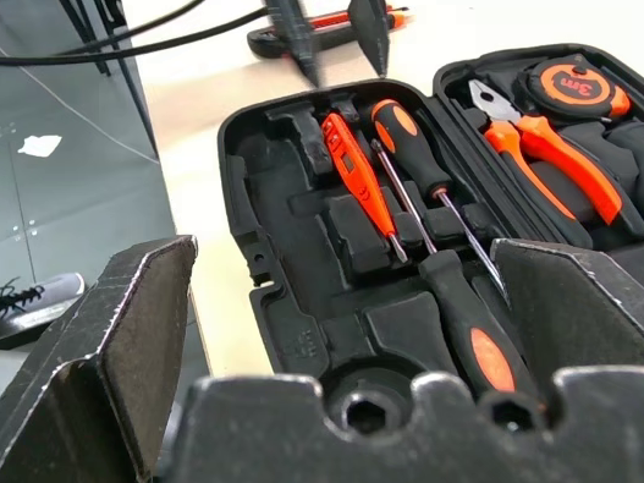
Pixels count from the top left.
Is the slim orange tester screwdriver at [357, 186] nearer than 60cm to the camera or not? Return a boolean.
true
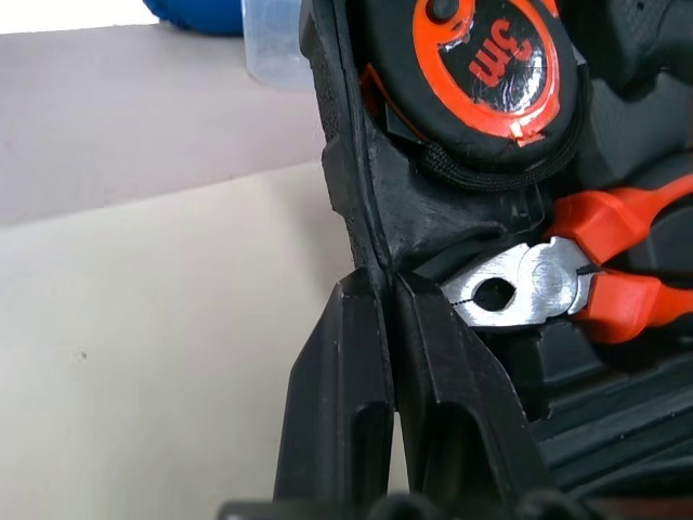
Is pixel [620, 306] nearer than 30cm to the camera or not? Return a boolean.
true
